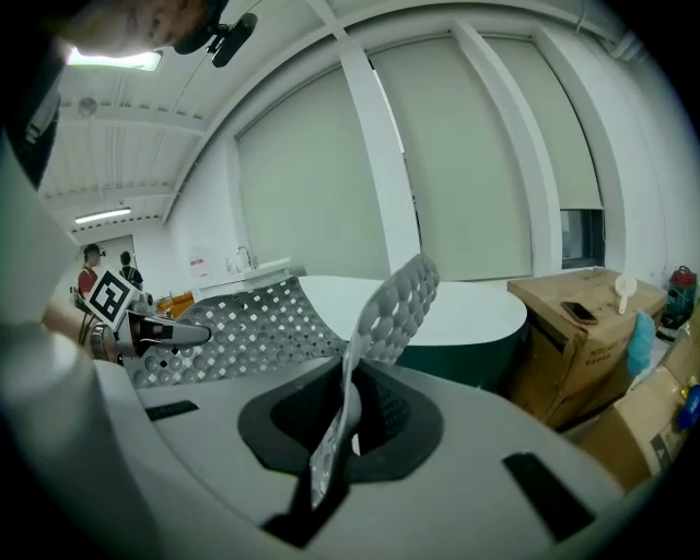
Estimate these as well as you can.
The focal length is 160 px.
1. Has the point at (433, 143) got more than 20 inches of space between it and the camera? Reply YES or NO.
YES.
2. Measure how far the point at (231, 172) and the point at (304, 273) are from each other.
62.1 inches.
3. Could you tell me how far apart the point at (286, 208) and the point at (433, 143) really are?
52.2 inches.
